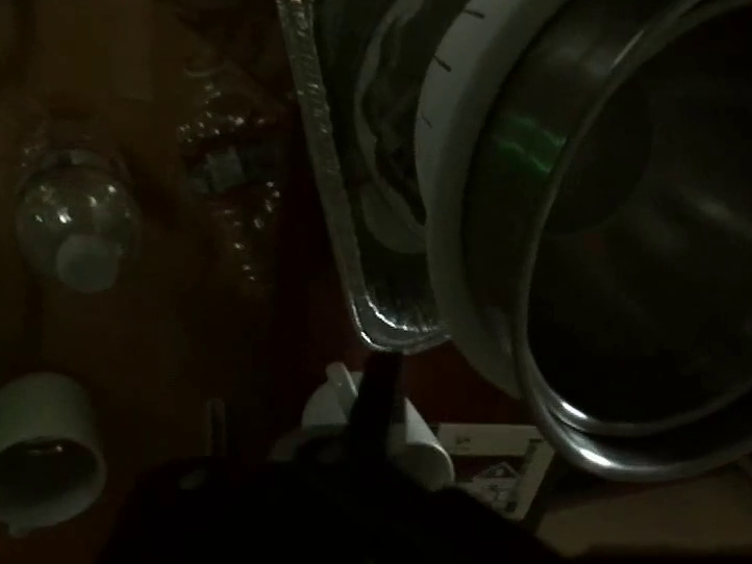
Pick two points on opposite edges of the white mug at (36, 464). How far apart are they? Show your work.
True size ≈ 11.2 cm
Opposite edges: (17, 379), (50, 525)
Size in pixels = √((50 - 17)² + (525 - 379)²) = 150 px
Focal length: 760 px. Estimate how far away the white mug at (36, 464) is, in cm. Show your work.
Distance = focal length × true size / size in pixels = 760 × 11.2 / 150 = 56.7 cm
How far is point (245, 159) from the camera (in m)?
0.56
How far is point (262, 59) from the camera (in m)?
0.56
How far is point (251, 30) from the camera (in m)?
0.55
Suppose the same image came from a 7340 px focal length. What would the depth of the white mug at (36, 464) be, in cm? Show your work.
Distance = focal length × true size / size in pixels = 7340 × 11.2 / 150 = 548.1 cm
